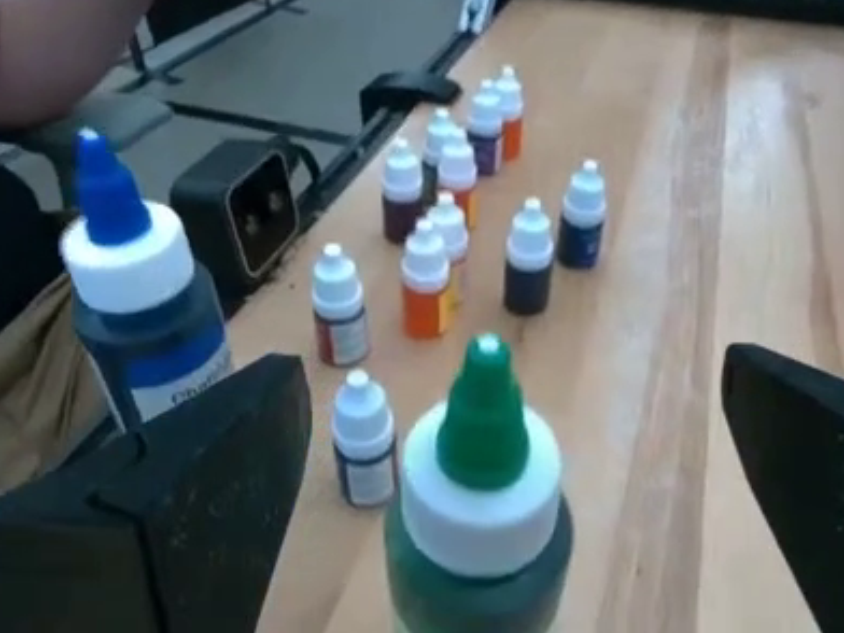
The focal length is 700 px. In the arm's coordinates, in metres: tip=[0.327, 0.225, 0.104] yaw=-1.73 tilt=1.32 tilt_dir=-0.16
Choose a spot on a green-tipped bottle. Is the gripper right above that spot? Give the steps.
Green-tipped bottle: pixel (476, 524)
Spot straight below the gripper: (520, 375)
Error right in the picture ~ -0.008 m
Error up in the picture ~ -0.013 m
Picture right, in the arm's axes = (cos(yaw), sin(yaw)) = (cos(-1.73), sin(-1.73)) = (-0.159, -0.987)
Picture up, in the arm's axes = (-sin(yaw), cos(yaw)) = (0.987, -0.159)
Move = error right * picture right + error up * picture up = -0.008 * (-0.159, -0.987) + (-0.013) * (0.987, -0.159) = (-0.012, 0.010) m
Target = tip + move = (0.327, 0.225) + (-0.012, 0.010) = (0.315, 0.235) m
Length of the move = sqrt((-0.012)**2 + 0.010**2) = 0.016 m
Lined up (within 0.02 m)? 0.016 < 0.02, so yes
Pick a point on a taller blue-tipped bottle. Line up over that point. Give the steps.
Taller blue-tipped bottle: pixel (145, 308)
Spot straight below the gripper: (520, 375)
Error right in the picture ~ -0.084 m
Error up in the picture ~ 0.048 m
Picture right, in the arm's axes = (cos(yaw), sin(yaw)) = (cos(-1.73), sin(-1.73)) = (-0.159, -0.987)
Picture up, in the arm's axes = (-sin(yaw), cos(yaw)) = (0.987, -0.159)
Move = error right * picture right + error up * picture up = -0.084 * (-0.159, -0.987) + 0.048 * (0.987, -0.159) = (0.061, 0.075) m
Target = tip + move = (0.327, 0.225) + (0.061, 0.075) = (0.388, 0.300) m
Length of the move = sqrt(0.061**2 + 0.075**2) = 0.097 m
Lined up already (within 0.02 m)? 0.097 >= 0.02, so no
